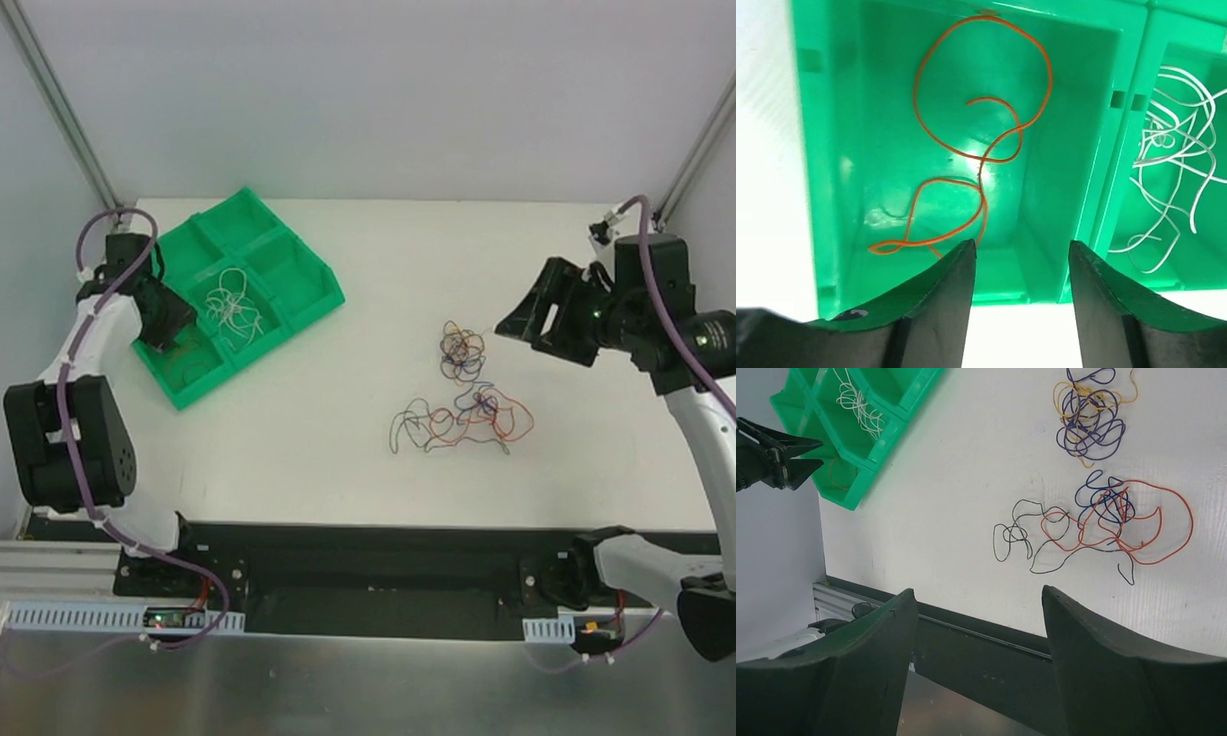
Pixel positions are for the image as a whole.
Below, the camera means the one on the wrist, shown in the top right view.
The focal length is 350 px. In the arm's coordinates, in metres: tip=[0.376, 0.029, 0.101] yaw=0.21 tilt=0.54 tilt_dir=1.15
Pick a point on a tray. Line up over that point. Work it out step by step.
Tray: pixel (1091, 209)
Where the gripper would land: (978, 176)
Offset right in the image ≈ 0.038 m
Offset up in the image ≈ 0.008 m (as if seen from straight overhead; perspective puts the point's pixel below the landing spot)
Image right, in the arm's axes = (cos(yaw), sin(yaw)) = (cos(0.21), sin(0.21)) = (0.978, 0.208)
Image up, in the arm's axes = (-sin(yaw), cos(yaw)) = (-0.208, 0.978)
Move = offset right · image right + offset up · image up = 0.038 · (0.978, 0.208) + 0.008 · (-0.208, 0.978) = (0.035, 0.016) m
Goal = tip + move = (0.376, 0.029) + (0.035, 0.016) = (0.411, 0.045) m
Length of the move = √(0.035² + 0.016²) = 0.038 m
Lined up already (within 0.02 m)? 0.038 ≥ 0.02, so no
